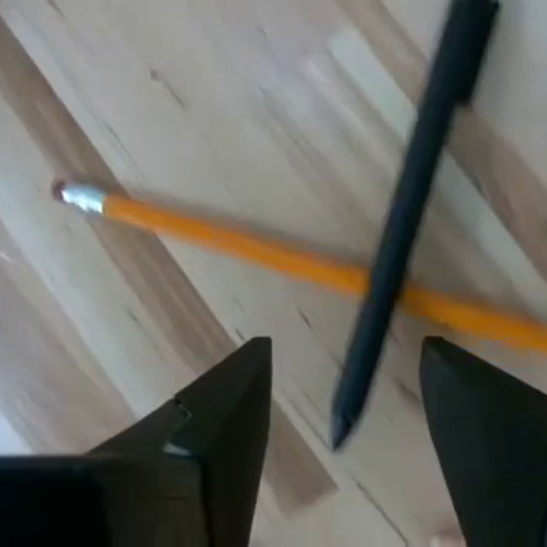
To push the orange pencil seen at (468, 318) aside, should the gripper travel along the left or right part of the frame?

right

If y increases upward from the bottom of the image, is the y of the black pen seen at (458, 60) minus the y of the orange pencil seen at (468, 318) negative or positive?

positive

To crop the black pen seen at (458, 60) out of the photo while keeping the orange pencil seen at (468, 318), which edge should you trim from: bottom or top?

top

